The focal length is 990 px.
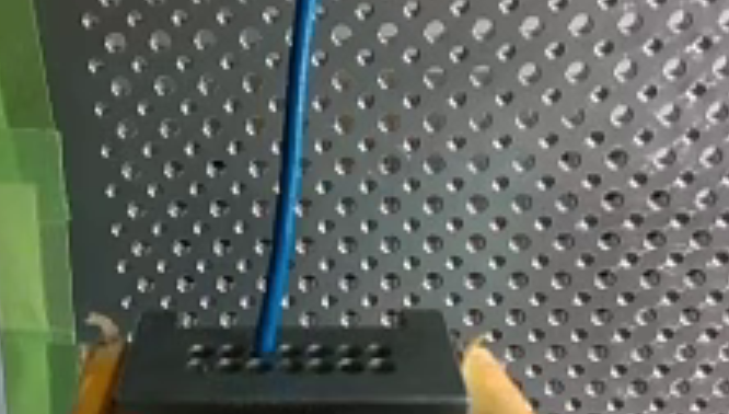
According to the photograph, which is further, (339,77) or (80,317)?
(80,317)

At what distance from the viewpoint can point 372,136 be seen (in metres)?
0.450

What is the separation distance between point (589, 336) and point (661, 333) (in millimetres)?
34

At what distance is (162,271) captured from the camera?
18.74 inches

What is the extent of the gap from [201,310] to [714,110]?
0.252 metres

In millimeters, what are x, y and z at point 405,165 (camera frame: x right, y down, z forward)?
(19, -19, 456)

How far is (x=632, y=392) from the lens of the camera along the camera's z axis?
1.651 feet

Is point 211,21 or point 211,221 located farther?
point 211,221

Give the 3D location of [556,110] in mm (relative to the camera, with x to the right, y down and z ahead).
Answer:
(84, -42, 446)

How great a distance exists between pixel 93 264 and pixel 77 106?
80 mm

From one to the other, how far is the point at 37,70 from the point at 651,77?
269 millimetres

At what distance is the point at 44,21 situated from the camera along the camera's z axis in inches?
16.86

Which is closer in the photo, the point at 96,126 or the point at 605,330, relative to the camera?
the point at 96,126

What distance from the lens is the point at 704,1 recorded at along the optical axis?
429 millimetres

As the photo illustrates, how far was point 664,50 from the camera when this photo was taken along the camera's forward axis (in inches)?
17.19

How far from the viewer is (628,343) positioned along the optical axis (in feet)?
1.616

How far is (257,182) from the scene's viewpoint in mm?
458
